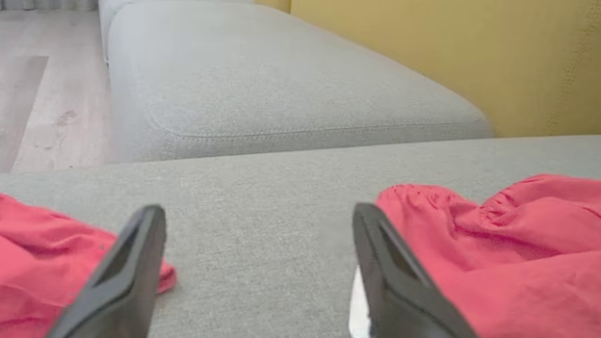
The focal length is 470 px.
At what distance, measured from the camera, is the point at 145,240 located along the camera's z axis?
3.45 inches

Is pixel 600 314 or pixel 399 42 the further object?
pixel 399 42

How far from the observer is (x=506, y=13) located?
0.800 m

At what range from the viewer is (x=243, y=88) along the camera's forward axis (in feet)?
2.237

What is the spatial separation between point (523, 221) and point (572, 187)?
0.087 metres

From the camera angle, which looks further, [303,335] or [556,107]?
[556,107]

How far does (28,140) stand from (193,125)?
91.1 cm

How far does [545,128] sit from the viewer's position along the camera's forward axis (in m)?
0.765

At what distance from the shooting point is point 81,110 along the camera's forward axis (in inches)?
59.20

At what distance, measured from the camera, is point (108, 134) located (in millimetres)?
1351

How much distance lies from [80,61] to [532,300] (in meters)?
2.182

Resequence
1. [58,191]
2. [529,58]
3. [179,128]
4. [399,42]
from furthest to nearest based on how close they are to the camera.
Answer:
[399,42]
[529,58]
[179,128]
[58,191]

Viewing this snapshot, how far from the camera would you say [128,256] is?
0.083 meters

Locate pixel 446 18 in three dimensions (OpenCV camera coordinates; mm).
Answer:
(276, -286, 928)

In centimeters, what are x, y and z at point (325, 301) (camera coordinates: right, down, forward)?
(1.3, 7.3, 25.8)

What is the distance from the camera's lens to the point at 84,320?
0.223 feet

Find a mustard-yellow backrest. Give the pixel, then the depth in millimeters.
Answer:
(508, 2), 797 millimeters

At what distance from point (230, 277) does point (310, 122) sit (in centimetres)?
40.3
